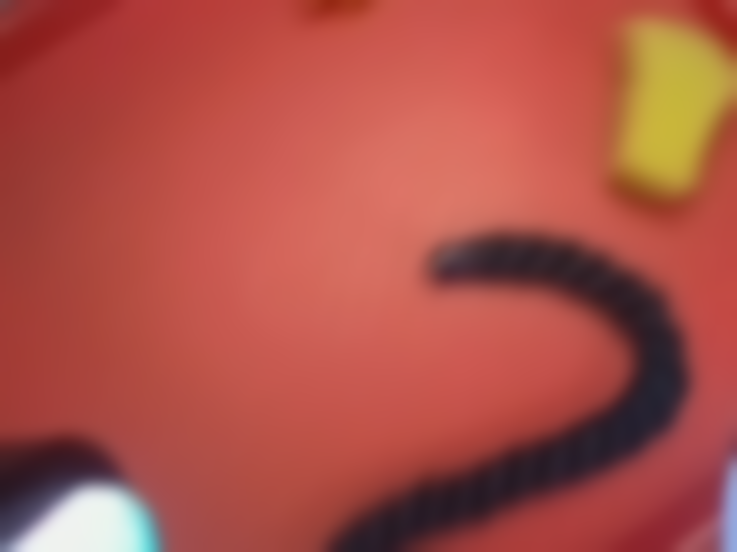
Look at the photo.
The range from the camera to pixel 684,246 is 267 millimetres.
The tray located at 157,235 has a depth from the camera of 296 millimetres.
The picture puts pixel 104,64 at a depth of 308 millimetres.
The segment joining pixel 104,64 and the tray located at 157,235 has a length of 74 millimetres.
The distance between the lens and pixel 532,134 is 280 millimetres.
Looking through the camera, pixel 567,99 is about 280 millimetres away.
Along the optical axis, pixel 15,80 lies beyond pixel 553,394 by 44 millimetres.
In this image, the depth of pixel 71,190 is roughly 303 millimetres.
